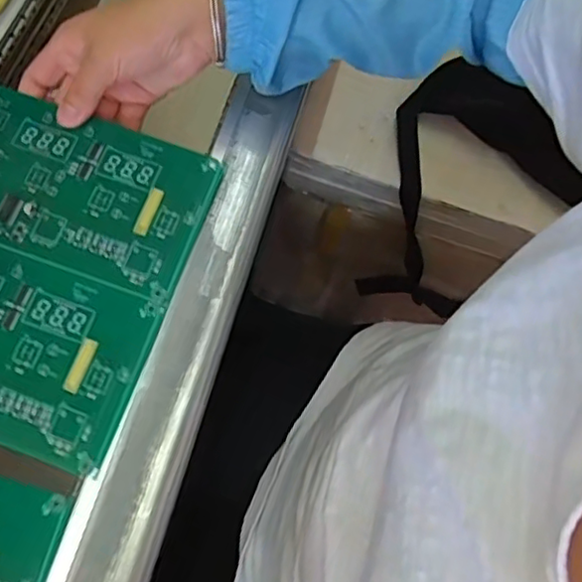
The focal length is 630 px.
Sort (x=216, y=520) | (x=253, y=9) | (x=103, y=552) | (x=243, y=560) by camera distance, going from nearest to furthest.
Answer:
(x=103, y=552), (x=253, y=9), (x=243, y=560), (x=216, y=520)

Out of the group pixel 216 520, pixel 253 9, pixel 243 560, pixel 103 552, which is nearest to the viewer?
pixel 103 552

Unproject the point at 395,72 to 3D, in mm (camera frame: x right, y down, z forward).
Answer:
(75, -160, 443)

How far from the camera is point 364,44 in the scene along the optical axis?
41.1cm

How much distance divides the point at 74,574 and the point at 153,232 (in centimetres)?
19.1

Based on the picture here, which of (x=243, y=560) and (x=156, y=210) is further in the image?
(x=243, y=560)

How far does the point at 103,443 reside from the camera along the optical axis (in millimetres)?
358

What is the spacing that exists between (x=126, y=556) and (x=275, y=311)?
0.864m

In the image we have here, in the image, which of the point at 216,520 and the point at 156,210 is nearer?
the point at 156,210

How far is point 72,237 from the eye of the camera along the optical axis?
387 mm

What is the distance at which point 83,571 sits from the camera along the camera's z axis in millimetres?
336

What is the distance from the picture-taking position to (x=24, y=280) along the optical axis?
1.236 ft

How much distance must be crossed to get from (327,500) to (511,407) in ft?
0.463

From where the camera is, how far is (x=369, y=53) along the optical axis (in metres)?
0.421

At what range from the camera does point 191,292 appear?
1.276ft

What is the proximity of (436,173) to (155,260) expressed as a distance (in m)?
0.427

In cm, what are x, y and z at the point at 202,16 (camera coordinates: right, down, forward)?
(-5.6, -17.4, 37.4)

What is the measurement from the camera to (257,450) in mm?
728

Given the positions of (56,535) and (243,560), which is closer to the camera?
(56,535)

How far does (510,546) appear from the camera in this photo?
0.269 m

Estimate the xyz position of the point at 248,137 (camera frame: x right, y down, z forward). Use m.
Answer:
(-0.031, -0.110, 0.433)

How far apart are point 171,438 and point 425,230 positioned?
0.491 m

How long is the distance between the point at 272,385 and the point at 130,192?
41.2 cm
